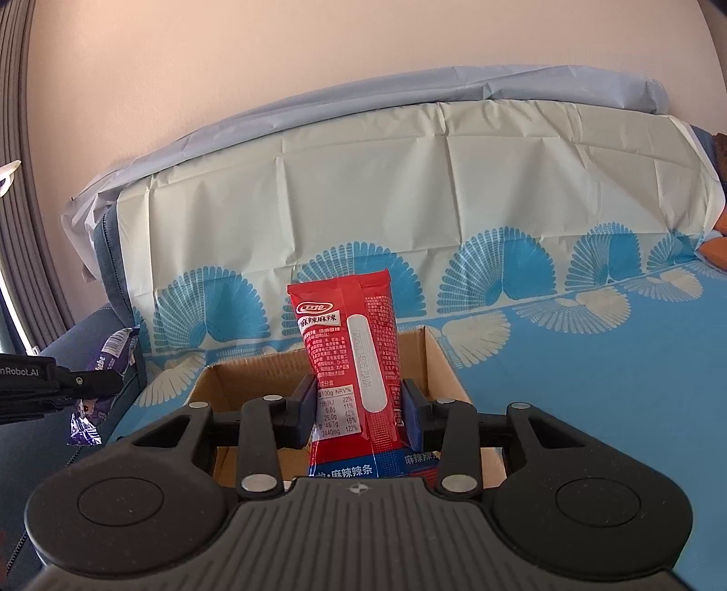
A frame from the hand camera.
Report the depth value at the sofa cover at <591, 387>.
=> Approximately 391 millimeters.
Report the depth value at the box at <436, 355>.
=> Approximately 361 millimeters.
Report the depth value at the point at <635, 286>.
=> Approximately 604 millimeters.
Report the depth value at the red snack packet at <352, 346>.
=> Approximately 146 millimeters.
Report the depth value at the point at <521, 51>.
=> Approximately 638 millimeters.
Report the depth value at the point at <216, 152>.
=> Approximately 600 millimeters.
